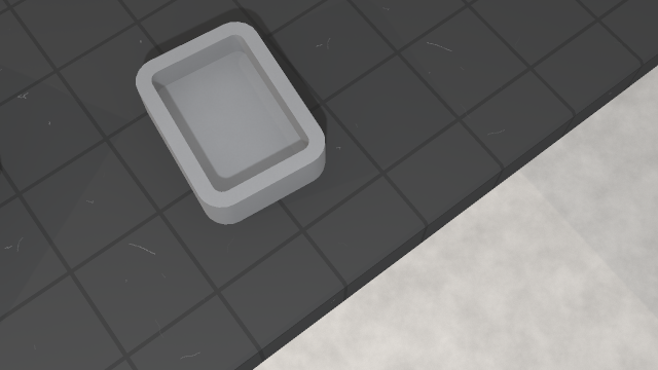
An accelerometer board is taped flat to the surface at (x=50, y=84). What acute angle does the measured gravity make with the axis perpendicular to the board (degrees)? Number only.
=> 0
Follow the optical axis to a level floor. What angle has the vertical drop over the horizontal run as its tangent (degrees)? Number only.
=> 67
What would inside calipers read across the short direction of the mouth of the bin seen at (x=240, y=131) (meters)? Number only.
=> 0.050
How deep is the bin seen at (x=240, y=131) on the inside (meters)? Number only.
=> 0.015
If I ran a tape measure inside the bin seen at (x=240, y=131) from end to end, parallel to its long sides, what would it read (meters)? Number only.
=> 0.072
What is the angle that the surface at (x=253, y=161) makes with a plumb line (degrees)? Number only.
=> 90
